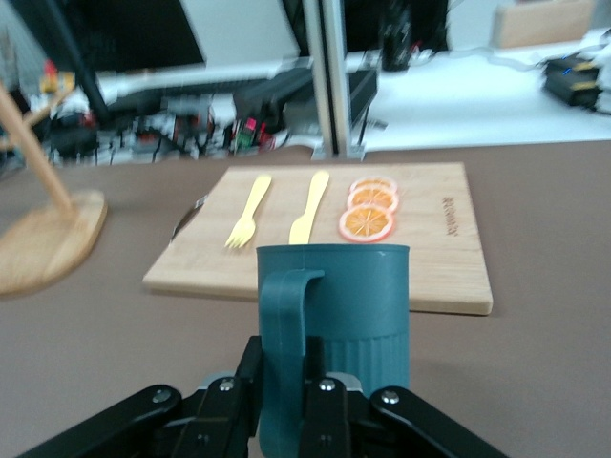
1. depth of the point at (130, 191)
23.0 inches
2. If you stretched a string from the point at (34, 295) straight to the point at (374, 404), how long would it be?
17.3 inches
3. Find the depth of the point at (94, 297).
15.3 inches
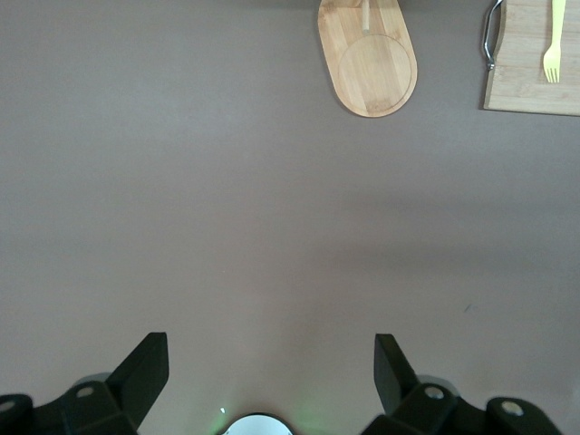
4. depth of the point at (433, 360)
26.8 inches
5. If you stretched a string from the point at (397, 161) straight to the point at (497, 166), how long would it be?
6.9 inches
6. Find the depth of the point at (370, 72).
22.4 inches
